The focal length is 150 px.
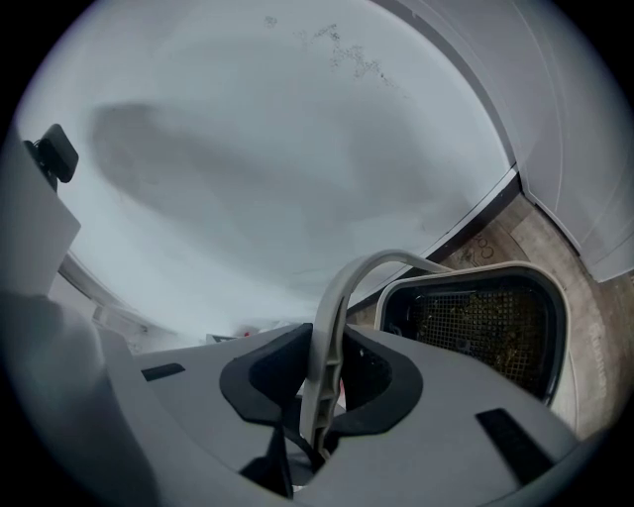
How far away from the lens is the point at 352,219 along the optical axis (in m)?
0.27

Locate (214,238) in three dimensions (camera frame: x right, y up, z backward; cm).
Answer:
(-22.6, 2.9, -28.2)

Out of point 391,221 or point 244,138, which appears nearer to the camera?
point 244,138

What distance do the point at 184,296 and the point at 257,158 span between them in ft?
2.18

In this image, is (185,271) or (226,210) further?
(185,271)

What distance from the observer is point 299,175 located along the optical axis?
205 millimetres

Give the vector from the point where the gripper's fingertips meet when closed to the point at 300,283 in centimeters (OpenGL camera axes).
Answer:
(-5.2, -4.3, -33.6)

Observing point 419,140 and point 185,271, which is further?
point 185,271

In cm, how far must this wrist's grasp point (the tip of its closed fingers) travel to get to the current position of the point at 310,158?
19.8

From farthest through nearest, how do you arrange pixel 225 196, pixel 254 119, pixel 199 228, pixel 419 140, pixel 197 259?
pixel 197 259 → pixel 199 228 → pixel 225 196 → pixel 419 140 → pixel 254 119

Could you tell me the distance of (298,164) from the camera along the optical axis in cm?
19.3

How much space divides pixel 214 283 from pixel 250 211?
1.086 ft

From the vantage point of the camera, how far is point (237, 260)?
0.34 m

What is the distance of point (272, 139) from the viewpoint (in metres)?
0.16

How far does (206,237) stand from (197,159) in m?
0.17

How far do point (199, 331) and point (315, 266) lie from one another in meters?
1.04

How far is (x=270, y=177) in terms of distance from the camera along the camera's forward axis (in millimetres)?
204

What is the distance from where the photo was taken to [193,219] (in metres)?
0.24

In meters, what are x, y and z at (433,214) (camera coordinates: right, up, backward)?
(0.234, 0.077, -0.262)

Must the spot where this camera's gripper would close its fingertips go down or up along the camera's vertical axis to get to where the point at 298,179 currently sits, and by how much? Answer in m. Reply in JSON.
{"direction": "up", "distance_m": 0.161}

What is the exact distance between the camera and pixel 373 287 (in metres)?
0.51

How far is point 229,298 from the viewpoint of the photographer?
50.2 centimetres

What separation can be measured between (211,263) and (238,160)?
29.1 centimetres

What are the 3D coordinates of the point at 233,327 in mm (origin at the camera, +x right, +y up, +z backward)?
(-524, -457, -774)

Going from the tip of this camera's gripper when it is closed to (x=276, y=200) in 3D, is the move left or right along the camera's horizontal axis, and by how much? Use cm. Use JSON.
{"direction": "left", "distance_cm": 6.4}

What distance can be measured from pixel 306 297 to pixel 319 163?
0.43m

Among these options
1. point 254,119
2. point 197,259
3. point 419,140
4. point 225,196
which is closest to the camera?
point 254,119
